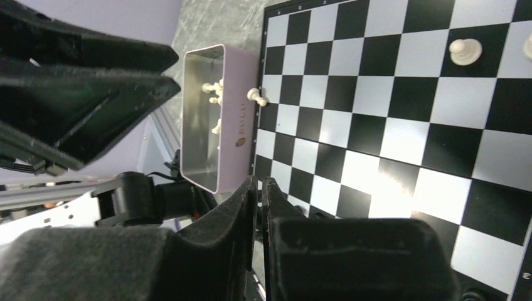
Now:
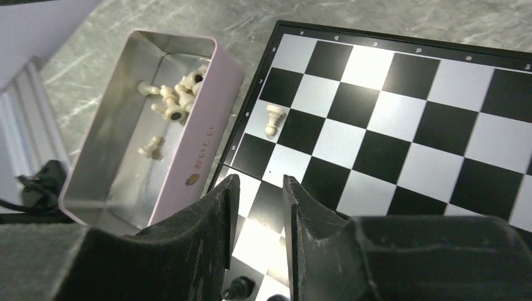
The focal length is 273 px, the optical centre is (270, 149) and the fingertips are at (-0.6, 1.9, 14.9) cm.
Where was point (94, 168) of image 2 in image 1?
[198, 149]
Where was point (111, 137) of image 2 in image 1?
[201, 125]
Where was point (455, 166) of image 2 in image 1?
[389, 86]
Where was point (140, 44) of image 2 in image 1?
[195, 59]
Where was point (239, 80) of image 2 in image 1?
[254, 63]
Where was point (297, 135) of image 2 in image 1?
[289, 94]
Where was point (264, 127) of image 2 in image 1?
[270, 94]
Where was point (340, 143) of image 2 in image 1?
[314, 91]
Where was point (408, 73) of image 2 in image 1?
[349, 18]
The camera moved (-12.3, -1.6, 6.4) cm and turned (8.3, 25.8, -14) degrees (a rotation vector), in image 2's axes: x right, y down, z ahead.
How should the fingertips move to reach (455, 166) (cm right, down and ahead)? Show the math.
Match in image 1: (389, 86)
Lens distortion: small
Corrected for the turn = (389, 86) rotated by (-8.3, -25.8, 14) degrees = (265, 144)
Shift in x = 265 - 455 = -190 px
Pixels from centre = 265 - 270 = -5 px
Depth = (focal length * move right - pixels from centre * move ahead) / shift = (273 * (-12.3) - (-5) * 6.4) / (-190) = (-3357.9 - (-32)) / (-190) = -3325.9 / (-190) = 17.5 cm
Right of the camera = (x - centre x) * depth / focal length = (455 - 270) * 17.5 / 273 = 11.9 cm
Down from the camera = (y - centre y) * depth / focal length = (166 - 149) * 17.5 / 273 = 1.1 cm
From the fingertips = (right, down, depth) - fingertips = (11.9, 1.1, 17.5) - (-0.6, 1.9, 14.9) = (12.5, -0.8, 2.6) cm
If I closed now, would that point be between the fingertips? no
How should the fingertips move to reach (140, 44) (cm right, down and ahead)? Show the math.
Match in image 1: (195, 59)
Lens distortion: small
Corrected for the turn = (195, 59) rotated by (-8.3, -25.8, 14) degrees = (69, 50)
Shift in x = 69 - 140 = -71 px
Pixels from centre = 69 - 270 = -201 px
Depth = (focal length * move right - pixels from centre * move ahead) / shift = (273 * (-12.3) - (-201) * 6.4) / (-71) = (-3357.9 - (-1286.4)) / (-71) = -2071.5 / (-71) = 29.2 cm
Right of the camera = (x - centre x) * depth / focal length = (140 - 270) * 29.2 / 273 = -13.9 cm
Down from the camera = (y - centre y) * depth / focal length = (44 - 149) * 29.2 / 273 = -11.2 cm
From the fingertips = (right, down, depth) - fingertips = (-13.9, -11.2, 29.2) - (-0.6, 1.9, 14.9) = (-13.3, -13.1, 14.3) cm
If I closed now, would that point be between the fingertips? no
